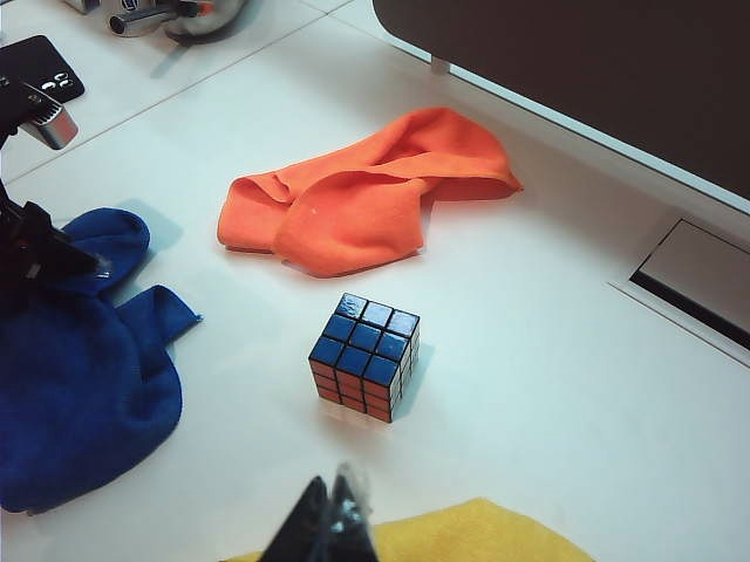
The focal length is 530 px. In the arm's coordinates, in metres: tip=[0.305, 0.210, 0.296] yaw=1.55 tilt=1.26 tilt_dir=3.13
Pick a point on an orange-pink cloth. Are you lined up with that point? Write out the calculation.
Orange-pink cloth: pixel (363, 193)
Going straight down, the gripper lands: below the image
Gap right in the image ≈ -0.021 m
Gap up in the image ≈ 0.334 m
Image right, in the arm's axes = (cos(yaw), sin(yaw)) = (cos(1.55), sin(1.55)) = (0.021, 1.000)
Image up, in the arm's axes = (-sin(yaw), cos(yaw)) = (-1.000, 0.021)
Move = gap right × image right + gap up × image up = -0.021 × (0.021, 1.000) + 0.334 × (-1.000, 0.021) = (-0.334, -0.014) m
Target = tip + move = (0.305, 0.210) + (-0.334, -0.014) = (-0.029, 0.196) m
Length of the move = √((-0.334)² + (-0.014)²) = 0.334 m
Lined up (within 0.02 m)? 0.334 ≥ 0.02, so no
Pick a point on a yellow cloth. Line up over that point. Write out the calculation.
Yellow cloth: pixel (470, 534)
Going straight down, the gripper lands: below the image
Gap right in the image ≈ 0.052 m
Gap up in the image ≈ 0.053 m
Image right, in the arm's axes = (cos(yaw), sin(yaw)) = (cos(1.55), sin(1.55)) = (0.021, 1.000)
Image up, in the arm's axes = (-sin(yaw), cos(yaw)) = (-1.000, 0.021)
Move = gap right × image right + gap up × image up = 0.052 × (0.021, 1.000) + 0.053 × (-1.000, 0.021) = (-0.052, 0.053) m
Target = tip + move = (0.305, 0.210) + (-0.052, 0.053) = (0.253, 0.263) m
Length of the move = √((-0.052)² + 0.053²) = 0.074 m
Lined up before the move (within 0.02 m)? 0.074 ≥ 0.02, so no
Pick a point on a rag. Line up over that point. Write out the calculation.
Rag: pixel (75, 376)
Going straight down, the gripper lands: below the image
Gap right in the image ≈ -0.220 m
Gap up in the image ≈ 0.158 m
Image right, in the arm's axes = (cos(yaw), sin(yaw)) = (cos(1.55), sin(1.55)) = (0.021, 1.000)
Image up, in the arm's axes = (-sin(yaw), cos(yaw)) = (-1.000, 0.021)
Move = gap right × image right + gap up × image up = -0.220 × (0.021, 1.000) + 0.158 × (-1.000, 0.021) = (-0.163, -0.217) m
Target = tip + move = (0.305, 0.210) + (-0.163, -0.217) = (0.142, -0.007) m
Length of the move = √((-0.163)² + (-0.217)²) = 0.271 m
Lined up before the move (within 0.02 m)? 0.271 ≥ 0.02, so no
